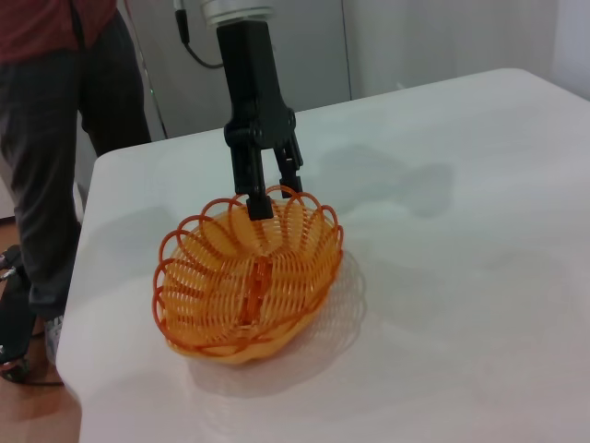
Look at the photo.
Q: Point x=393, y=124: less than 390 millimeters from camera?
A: no
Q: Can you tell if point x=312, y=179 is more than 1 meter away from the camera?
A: no
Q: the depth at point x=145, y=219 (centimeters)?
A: Roughly 56.8 centimeters from the viewpoint.
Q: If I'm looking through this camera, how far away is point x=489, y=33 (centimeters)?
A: About 97.9 centimeters.
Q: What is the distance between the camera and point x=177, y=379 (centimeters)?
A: 38.5 centimeters.
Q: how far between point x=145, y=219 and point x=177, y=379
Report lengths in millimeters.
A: Approximately 226 millimeters.
